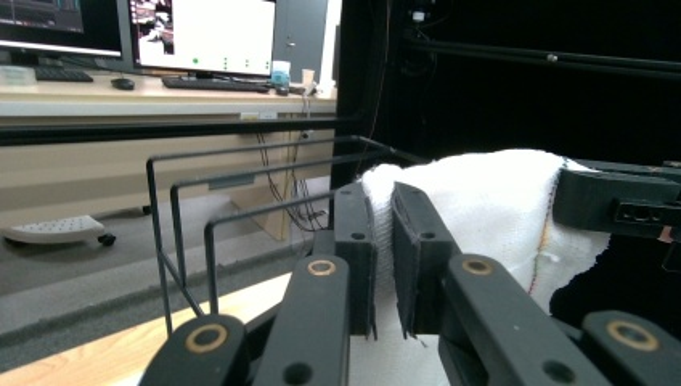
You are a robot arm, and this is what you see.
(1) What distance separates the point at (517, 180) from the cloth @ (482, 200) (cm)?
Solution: 2.0 cm.
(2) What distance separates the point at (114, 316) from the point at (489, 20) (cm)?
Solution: 163.9 cm.
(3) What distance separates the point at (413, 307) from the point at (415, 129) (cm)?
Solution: 146.8 cm.
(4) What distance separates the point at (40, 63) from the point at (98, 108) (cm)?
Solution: 55.7 cm.
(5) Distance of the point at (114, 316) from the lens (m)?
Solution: 1.224 m.
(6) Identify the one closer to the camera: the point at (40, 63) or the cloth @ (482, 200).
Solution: The cloth @ (482, 200).
